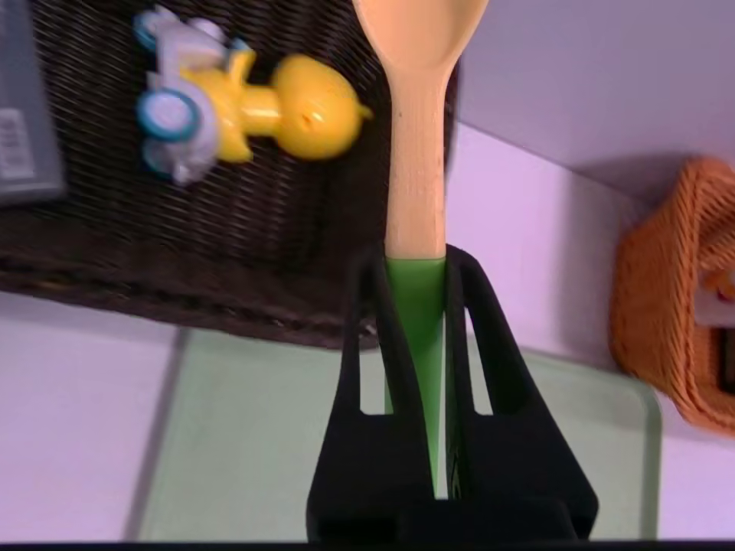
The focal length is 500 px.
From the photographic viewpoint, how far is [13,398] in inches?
9.96

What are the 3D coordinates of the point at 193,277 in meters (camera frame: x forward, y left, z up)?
(0.222, 0.078, -0.001)

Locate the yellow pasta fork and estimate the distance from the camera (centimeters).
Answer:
(415, 152), 11.3 centimeters

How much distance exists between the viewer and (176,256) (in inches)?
10.20

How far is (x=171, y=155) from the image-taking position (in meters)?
0.247

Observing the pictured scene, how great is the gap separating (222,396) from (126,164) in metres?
0.144

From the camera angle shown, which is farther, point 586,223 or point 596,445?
point 586,223

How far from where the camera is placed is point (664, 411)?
43.1cm

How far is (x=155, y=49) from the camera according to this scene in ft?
0.871

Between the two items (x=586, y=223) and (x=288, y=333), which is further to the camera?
(x=586, y=223)

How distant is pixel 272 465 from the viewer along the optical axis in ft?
0.974

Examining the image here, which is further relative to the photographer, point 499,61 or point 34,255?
point 499,61

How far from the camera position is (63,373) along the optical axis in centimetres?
26.3

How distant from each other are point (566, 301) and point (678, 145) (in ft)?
0.476

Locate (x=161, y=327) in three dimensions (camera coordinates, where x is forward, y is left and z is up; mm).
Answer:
(286, 119, -30)

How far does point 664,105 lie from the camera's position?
328 mm

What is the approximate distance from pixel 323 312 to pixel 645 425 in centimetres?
34.4

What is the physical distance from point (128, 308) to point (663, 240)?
0.371 m
